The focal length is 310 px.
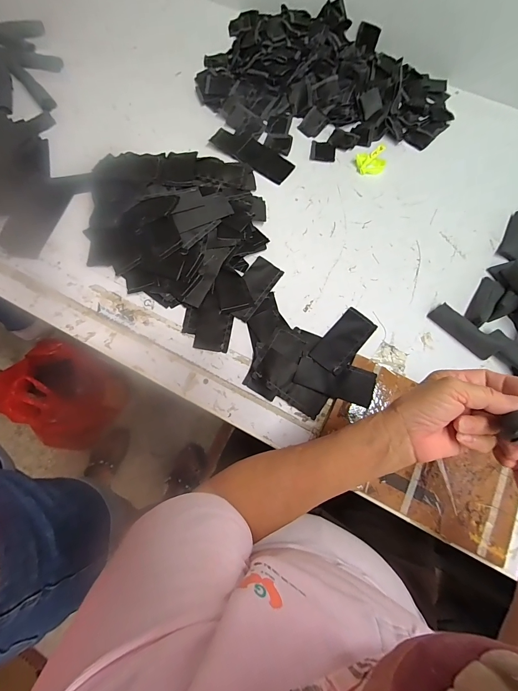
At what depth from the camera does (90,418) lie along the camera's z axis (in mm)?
1173

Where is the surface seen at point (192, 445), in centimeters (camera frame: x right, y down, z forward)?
(-24.6, 37.2, 115.9)

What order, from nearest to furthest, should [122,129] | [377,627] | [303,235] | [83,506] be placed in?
[377,627]
[83,506]
[303,235]
[122,129]

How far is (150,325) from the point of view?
20.02 inches

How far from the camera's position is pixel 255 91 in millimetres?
658

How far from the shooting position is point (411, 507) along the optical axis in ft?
1.371

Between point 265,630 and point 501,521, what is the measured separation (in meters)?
0.410

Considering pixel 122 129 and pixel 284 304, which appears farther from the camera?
pixel 122 129

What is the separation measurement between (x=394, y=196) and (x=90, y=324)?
602 millimetres

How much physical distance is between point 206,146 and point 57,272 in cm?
37.5

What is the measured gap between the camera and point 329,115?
64.3 cm

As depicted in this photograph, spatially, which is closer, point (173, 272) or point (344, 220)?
point (173, 272)

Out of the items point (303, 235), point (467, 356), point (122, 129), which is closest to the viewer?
point (467, 356)

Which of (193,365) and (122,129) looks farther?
(122,129)

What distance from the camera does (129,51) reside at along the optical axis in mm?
719

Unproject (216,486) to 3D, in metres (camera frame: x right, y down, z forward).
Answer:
(-0.043, 0.141, 0.312)

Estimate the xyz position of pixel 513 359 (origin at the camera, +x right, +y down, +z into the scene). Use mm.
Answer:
(385, 21, 472)

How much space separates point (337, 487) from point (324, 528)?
17.3cm

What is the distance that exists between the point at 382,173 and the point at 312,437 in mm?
526

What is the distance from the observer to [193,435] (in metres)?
1.169

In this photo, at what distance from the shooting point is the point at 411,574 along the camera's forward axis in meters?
0.445

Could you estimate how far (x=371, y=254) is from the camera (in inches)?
21.99

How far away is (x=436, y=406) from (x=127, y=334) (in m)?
0.441
